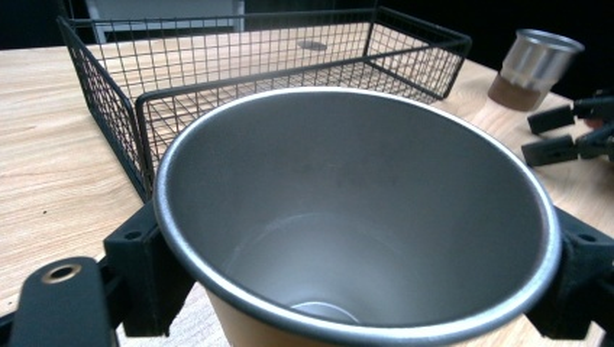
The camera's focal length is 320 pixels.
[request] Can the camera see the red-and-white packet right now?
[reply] no
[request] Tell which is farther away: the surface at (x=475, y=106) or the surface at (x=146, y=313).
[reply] the surface at (x=475, y=106)
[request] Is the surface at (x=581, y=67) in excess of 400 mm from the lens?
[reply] yes
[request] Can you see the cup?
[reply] yes
